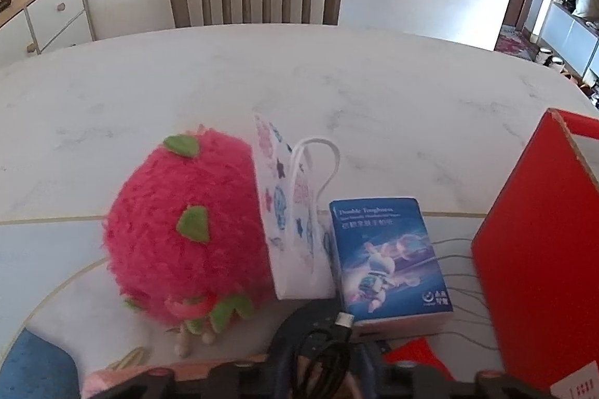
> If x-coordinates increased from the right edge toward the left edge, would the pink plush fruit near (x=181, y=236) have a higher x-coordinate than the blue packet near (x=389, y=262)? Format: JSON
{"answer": "yes"}
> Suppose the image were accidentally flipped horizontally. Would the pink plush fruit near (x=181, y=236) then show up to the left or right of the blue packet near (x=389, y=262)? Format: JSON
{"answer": "right"}
